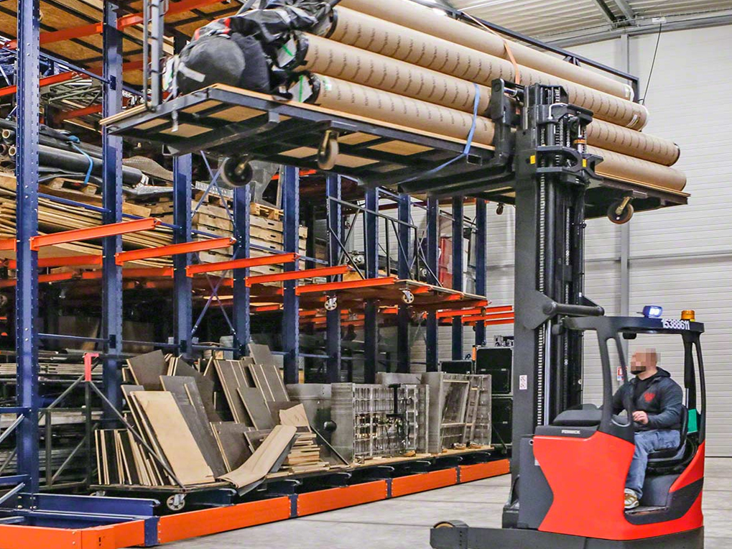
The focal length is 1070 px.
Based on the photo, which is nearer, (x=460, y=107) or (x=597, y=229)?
(x=460, y=107)

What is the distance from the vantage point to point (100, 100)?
52.3 feet

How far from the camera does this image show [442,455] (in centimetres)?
1537

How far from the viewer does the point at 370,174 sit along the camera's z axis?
29.7ft

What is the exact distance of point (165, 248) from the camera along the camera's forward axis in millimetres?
11634

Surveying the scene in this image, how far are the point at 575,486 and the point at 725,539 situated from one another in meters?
2.67

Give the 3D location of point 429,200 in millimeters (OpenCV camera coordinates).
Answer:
(1120, -1287, 18717)

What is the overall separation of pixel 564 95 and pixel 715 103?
1332 centimetres

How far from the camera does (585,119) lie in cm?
876

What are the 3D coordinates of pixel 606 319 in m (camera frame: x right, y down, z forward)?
(1.81, 0.34, 7.99)

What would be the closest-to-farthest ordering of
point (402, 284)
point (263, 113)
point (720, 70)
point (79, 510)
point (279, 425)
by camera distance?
point (263, 113) < point (79, 510) < point (279, 425) < point (402, 284) < point (720, 70)

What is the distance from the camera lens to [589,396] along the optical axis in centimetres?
2183

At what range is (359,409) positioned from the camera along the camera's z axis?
13.6 meters

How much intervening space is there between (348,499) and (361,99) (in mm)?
6605

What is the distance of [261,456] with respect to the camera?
1198cm

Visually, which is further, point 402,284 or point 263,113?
point 402,284

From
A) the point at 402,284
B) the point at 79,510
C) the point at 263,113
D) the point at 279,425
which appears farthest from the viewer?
the point at 402,284

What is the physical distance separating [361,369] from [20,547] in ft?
53.6

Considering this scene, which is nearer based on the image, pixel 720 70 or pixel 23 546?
pixel 23 546

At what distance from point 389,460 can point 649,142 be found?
5976mm

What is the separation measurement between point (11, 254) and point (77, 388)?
1.61m

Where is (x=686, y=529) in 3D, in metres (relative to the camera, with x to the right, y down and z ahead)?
(2.56, 2.04, 8.46)

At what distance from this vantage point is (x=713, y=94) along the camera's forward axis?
20.9 meters
